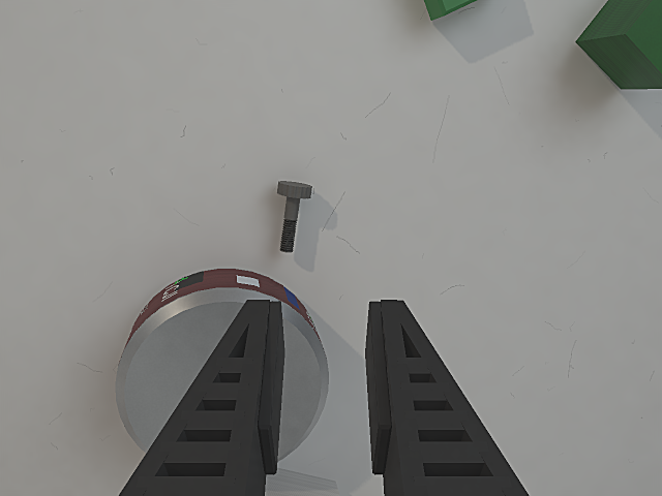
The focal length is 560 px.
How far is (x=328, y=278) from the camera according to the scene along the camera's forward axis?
0.843 feet

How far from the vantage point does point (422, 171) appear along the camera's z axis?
25.2 cm

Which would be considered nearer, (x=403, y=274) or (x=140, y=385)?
(x=140, y=385)

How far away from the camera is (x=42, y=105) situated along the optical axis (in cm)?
21.7

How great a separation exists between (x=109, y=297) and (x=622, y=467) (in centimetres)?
29.0

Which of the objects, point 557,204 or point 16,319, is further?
point 557,204

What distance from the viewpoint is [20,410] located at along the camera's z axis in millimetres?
246

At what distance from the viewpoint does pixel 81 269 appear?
0.773ft

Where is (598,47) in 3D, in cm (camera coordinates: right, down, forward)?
(11.4, -8.6, 24.0)

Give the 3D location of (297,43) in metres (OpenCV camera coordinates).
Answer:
(-0.014, -0.083, 0.228)

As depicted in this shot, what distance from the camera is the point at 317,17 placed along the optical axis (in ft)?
0.745

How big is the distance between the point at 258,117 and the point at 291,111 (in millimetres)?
14

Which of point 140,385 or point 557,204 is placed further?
point 557,204

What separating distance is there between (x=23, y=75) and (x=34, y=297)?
0.291 ft

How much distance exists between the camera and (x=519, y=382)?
0.955 feet

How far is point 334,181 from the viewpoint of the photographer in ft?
0.806

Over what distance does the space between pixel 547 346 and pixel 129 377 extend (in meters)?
0.202
